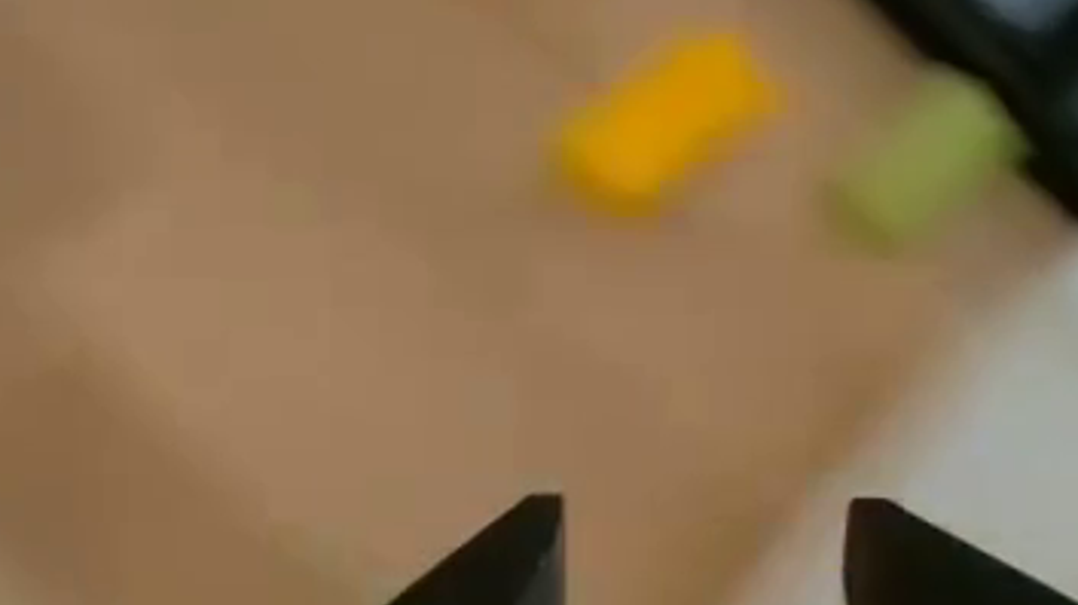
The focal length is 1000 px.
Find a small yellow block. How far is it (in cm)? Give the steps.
Location: (655, 126)
Opposite edges: (631, 78), (699, 164)
Size in the image = √((699 − 631)² + (164 − 78)²) = 110 px
Real size ≈ 3.1 cm
Depth = focal length × real size ÷ size in the image = 1000 × 3.1 ÷ 110 = 28.2 cm
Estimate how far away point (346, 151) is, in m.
0.271
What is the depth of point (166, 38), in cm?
26.1
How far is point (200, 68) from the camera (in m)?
0.263
